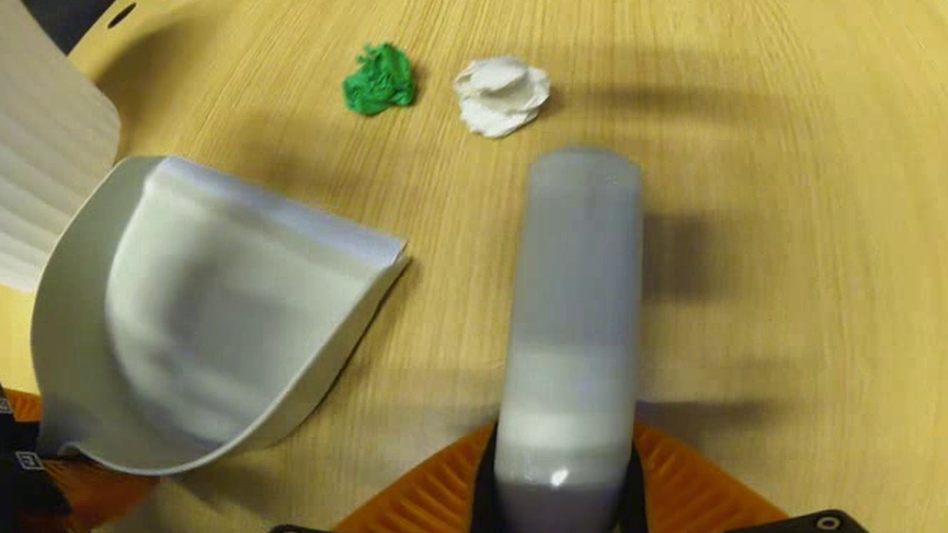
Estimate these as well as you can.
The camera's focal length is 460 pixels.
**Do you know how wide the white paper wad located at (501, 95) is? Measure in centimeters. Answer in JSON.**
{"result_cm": 4.4}

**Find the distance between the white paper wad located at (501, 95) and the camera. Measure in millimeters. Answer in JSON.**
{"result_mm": 195}

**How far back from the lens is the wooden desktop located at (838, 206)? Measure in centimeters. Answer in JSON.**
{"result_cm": 19.5}

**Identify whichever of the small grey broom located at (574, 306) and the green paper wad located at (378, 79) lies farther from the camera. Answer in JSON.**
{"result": "green paper wad"}

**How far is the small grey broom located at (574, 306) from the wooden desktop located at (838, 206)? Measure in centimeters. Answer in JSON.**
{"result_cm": 16.1}

